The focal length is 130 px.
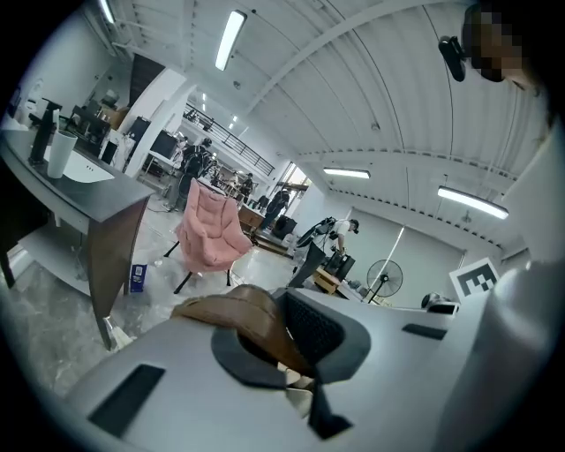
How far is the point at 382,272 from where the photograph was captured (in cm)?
237.9

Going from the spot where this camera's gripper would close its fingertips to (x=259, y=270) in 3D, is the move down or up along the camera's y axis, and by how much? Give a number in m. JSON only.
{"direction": "down", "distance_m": 0.724}

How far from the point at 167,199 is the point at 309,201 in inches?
176.04

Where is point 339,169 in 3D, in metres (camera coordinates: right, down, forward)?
(1.198, -1.175, 2.583)

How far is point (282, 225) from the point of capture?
472.2cm

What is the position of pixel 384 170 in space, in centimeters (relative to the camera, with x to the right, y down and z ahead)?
(199.9, -107.4, 214.6)

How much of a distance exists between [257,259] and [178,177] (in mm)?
2239

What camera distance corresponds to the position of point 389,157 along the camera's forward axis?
1.693m

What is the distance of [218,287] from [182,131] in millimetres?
6453

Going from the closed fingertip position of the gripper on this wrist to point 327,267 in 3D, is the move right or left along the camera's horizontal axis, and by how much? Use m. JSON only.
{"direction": "right", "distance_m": 1.028}

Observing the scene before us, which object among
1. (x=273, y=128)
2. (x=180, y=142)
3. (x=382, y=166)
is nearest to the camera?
(x=382, y=166)

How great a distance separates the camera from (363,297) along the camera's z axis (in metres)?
2.680

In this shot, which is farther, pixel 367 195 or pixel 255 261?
pixel 367 195

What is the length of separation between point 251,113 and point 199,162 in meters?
1.855

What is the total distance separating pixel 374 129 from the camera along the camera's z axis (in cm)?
146.8

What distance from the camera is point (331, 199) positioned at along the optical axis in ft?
14.786

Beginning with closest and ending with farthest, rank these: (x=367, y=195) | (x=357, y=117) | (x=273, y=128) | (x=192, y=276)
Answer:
(x=192, y=276) < (x=357, y=117) < (x=273, y=128) < (x=367, y=195)

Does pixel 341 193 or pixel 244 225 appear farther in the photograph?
pixel 341 193

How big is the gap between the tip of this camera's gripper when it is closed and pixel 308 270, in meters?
1.975

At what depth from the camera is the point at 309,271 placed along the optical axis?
1.950 m

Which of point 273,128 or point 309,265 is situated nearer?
point 309,265

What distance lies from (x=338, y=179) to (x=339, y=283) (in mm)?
2862

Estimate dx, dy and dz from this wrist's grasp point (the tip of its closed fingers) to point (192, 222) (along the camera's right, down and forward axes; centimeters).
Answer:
(-70.1, -7.8, 79.4)

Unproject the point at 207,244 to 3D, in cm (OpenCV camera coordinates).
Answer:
(-56.5, 14.1, 91.2)

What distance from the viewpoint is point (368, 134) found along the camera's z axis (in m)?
1.656

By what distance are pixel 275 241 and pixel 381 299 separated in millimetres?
3300

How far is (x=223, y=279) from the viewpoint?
141.0 centimetres
